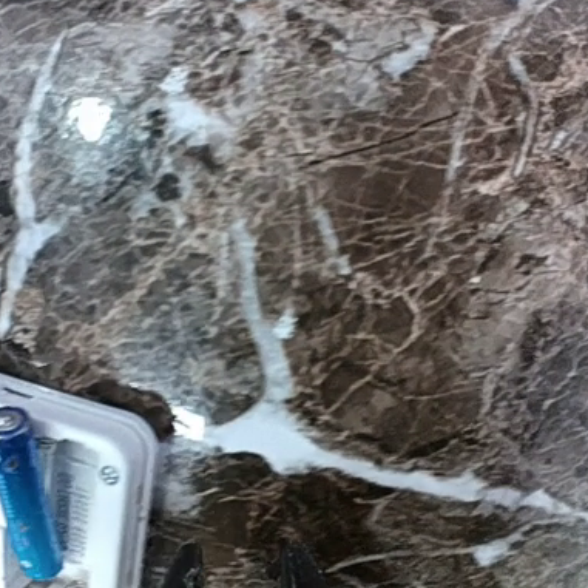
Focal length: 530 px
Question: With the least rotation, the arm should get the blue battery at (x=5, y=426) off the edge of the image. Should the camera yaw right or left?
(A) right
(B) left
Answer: (A)

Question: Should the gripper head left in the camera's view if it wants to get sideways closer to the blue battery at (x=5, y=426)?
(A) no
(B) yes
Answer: (B)

